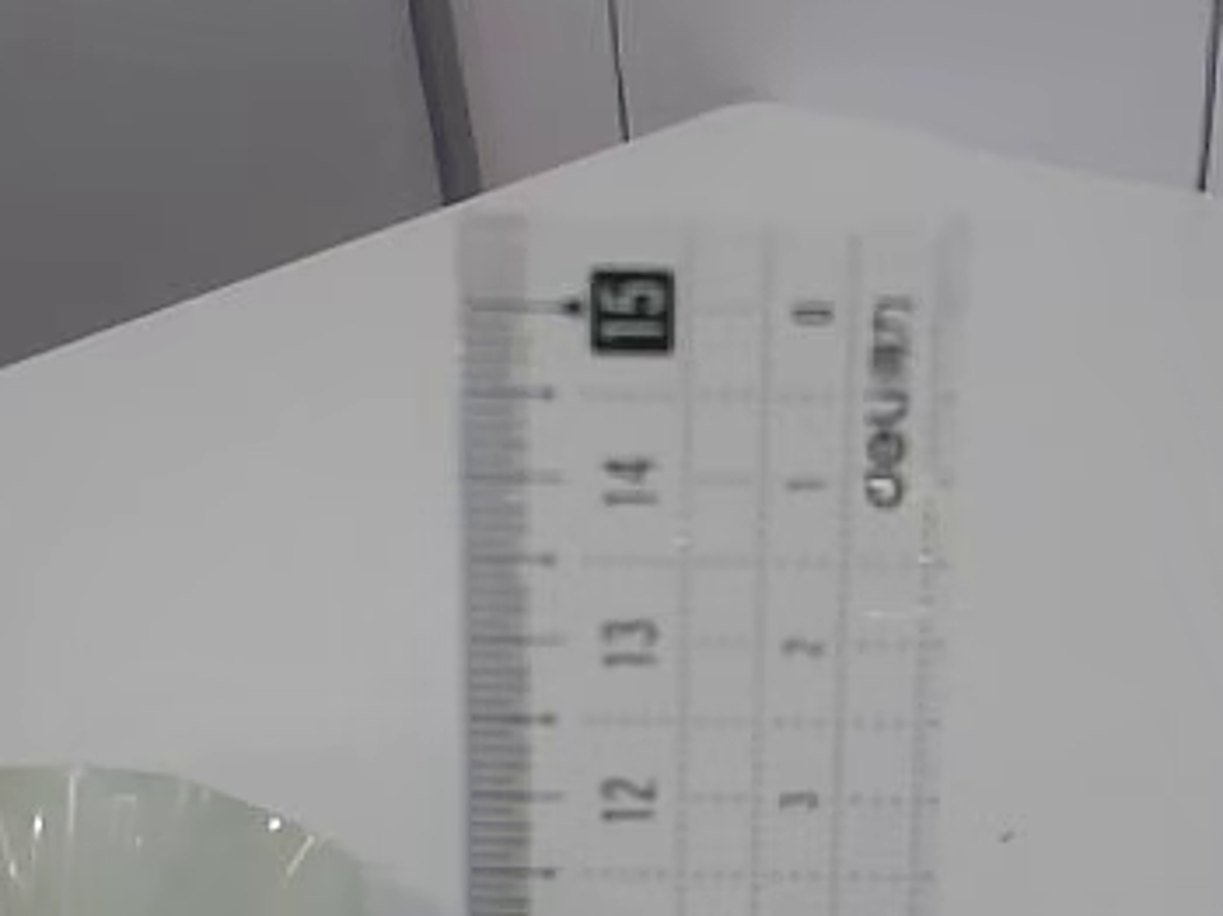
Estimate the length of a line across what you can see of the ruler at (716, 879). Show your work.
True size ≈ 3.1 cm
Edges: (469, 879), (931, 879)
Size in pixels = 931 − 469 = 462 px
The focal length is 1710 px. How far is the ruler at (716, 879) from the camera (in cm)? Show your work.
Distance from the camera = focal length × true size ÷ size in pixels = 1710 × 3.1 ÷ 462 = 11.5 cm
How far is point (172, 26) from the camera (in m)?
1.000
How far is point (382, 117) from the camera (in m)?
1.119
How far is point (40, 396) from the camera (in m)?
0.708
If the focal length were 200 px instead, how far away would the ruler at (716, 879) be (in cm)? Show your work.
Distance from the camera = focal length × true size ÷ size in pixels = 200 × 3.1 ÷ 462 = 1.3 cm
